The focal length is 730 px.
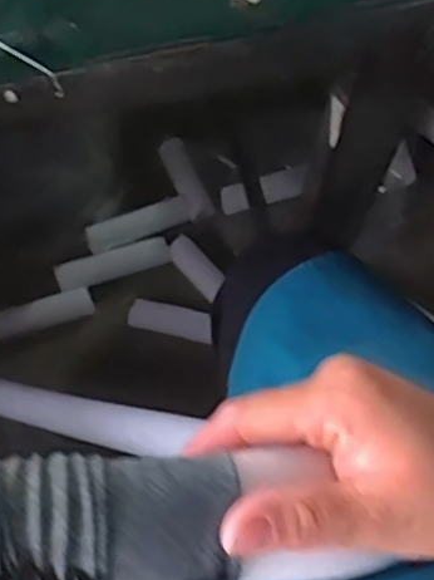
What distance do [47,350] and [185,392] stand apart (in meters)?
0.213

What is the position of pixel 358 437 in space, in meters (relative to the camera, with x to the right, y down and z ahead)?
(0.049, 0.052, 0.256)

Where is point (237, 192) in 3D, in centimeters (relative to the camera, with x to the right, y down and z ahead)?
(3.0, -15.0, 115.7)

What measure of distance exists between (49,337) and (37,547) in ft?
2.850

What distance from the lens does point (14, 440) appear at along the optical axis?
33.16 inches

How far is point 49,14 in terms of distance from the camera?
1.432 feet

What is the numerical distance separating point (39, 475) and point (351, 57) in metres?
0.378

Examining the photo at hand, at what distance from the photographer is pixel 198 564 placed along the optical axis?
0.239 m

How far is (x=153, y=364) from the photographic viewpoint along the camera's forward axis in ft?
3.410

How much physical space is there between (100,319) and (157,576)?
2.858ft

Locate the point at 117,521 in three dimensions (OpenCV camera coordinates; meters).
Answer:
(-0.032, 0.075, 0.228)

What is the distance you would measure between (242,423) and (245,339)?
29.7 centimetres

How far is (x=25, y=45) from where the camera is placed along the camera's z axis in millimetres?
429

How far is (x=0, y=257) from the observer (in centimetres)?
104.5

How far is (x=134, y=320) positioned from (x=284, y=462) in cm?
83.6

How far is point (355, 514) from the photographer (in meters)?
0.251

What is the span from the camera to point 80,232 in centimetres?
108.7

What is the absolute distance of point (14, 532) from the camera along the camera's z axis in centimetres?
21.9
